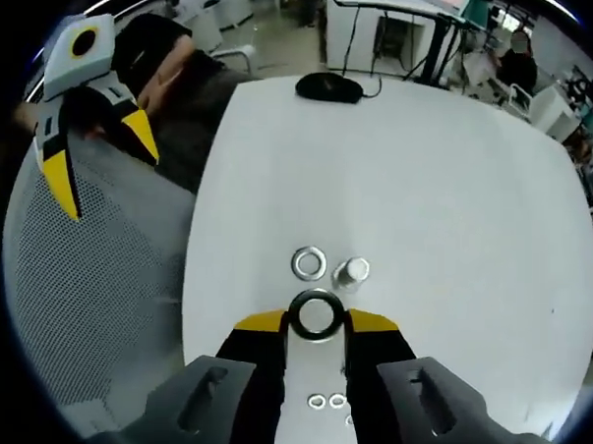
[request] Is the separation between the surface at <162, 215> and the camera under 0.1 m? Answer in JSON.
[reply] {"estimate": false}
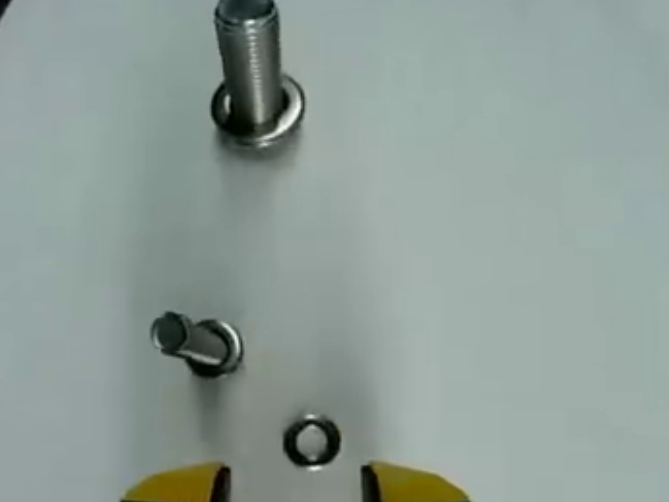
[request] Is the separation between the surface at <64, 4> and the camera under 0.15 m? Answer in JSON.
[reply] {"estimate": false}
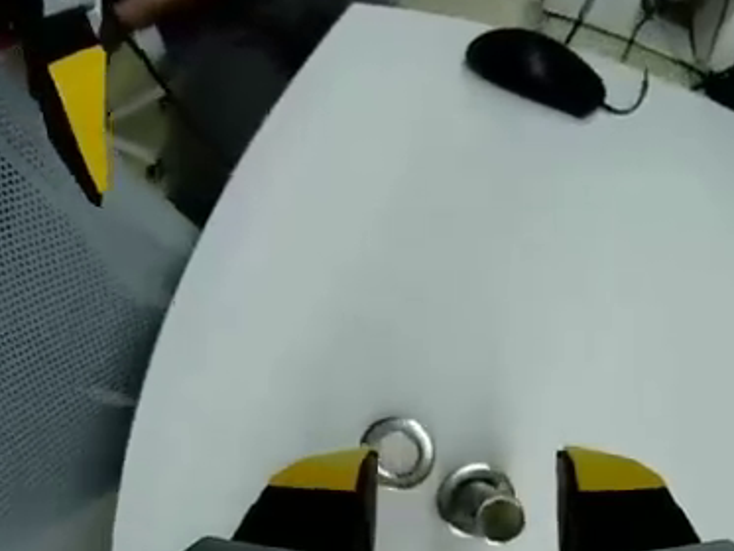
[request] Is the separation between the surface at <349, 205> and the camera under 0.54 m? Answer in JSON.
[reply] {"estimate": true}
